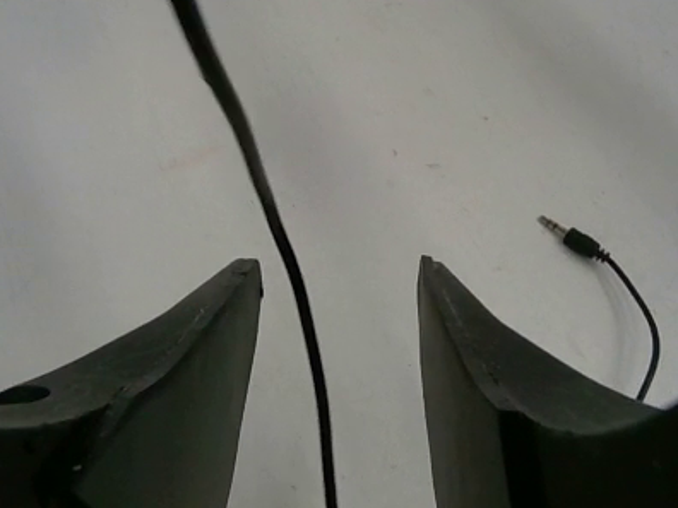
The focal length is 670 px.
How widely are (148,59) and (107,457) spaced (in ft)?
0.96

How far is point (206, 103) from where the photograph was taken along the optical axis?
0.31m

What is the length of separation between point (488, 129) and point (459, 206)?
0.174ft

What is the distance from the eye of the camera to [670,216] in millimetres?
314

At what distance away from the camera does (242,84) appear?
32.3 centimetres

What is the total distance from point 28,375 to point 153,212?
0.08m

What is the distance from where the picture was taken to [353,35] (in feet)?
1.16

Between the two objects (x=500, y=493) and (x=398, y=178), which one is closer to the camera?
(x=500, y=493)

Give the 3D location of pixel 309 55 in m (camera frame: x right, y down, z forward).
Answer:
(-0.015, -0.102, 0.339)

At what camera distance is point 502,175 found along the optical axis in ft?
1.03

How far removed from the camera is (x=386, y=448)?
9.48 inches

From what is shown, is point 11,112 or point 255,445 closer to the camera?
point 255,445

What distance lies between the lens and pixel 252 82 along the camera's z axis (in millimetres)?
324

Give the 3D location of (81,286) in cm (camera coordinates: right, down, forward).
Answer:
(-9.7, 1.2, 25.8)

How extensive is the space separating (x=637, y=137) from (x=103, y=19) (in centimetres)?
28.1

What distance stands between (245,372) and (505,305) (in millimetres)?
164

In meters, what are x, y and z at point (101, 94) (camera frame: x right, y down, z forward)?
(-0.110, -0.074, 0.308)

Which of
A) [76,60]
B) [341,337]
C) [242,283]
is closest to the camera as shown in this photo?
[242,283]

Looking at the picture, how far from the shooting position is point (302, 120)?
1.035 ft

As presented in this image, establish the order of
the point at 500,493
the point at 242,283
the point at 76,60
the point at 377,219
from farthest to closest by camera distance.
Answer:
1. the point at 76,60
2. the point at 377,219
3. the point at 242,283
4. the point at 500,493

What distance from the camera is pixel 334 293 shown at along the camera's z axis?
27.0 cm

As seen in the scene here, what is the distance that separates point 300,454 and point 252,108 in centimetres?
16.1

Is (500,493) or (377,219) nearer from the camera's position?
(500,493)
